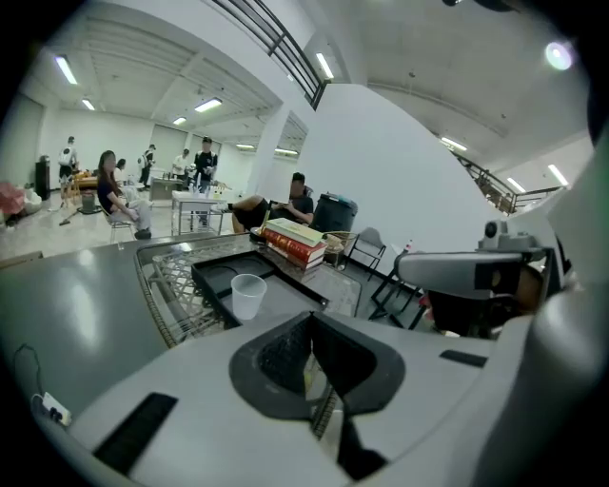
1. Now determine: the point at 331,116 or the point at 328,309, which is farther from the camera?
the point at 331,116
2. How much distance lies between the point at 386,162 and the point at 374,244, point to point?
around 1.52 m
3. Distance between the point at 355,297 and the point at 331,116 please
around 3.48 m
